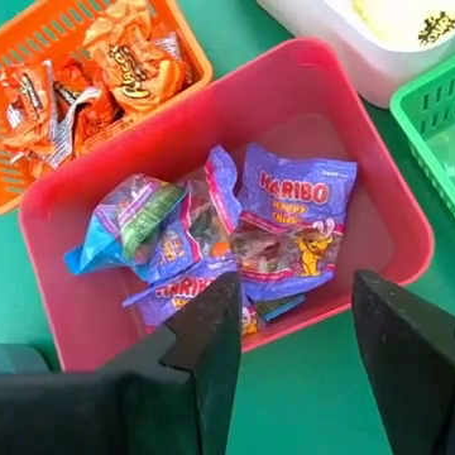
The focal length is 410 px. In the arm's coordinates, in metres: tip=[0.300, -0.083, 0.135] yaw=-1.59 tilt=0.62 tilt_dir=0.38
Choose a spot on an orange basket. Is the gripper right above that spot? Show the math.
Orange basket: at (38, 37)
Where the gripper would land: (326, 302)
Gap right in the picture ~ -0.180 m
Gap up in the picture ~ 0.169 m
Picture right, in the arm's axes = (cos(yaw), sin(yaw)) = (cos(-1.59), sin(-1.59)) = (-0.019, -1.000)
Picture up, in the arm's axes = (-sin(yaw), cos(yaw)) = (1.000, -0.019)
Move = gap right * picture right + gap up * picture up = -0.180 * (-0.019, -1.000) + 0.169 * (1.000, -0.019) = (0.172, 0.177) m
New position = tip + move = (0.300, -0.083) + (0.172, 0.177) = (0.472, 0.094) m
Length of the move = sqrt(0.172**2 + 0.177**2) = 0.247 m
Lined up (within 0.02 m)? 0.247 >= 0.02, so no
